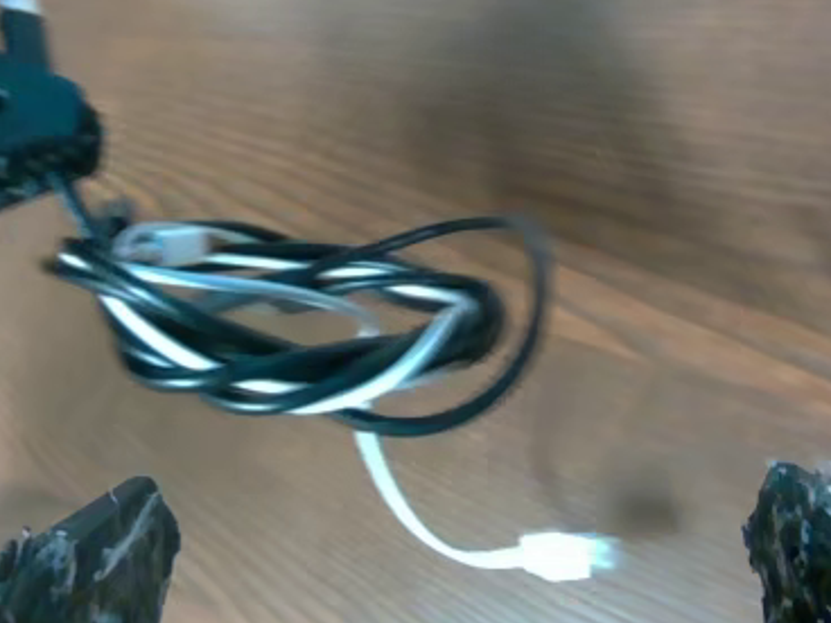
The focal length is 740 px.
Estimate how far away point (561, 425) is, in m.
0.30
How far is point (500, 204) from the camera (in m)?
0.36
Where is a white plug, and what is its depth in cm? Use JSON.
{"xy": [565, 556], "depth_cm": 28.0}
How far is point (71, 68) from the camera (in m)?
0.66
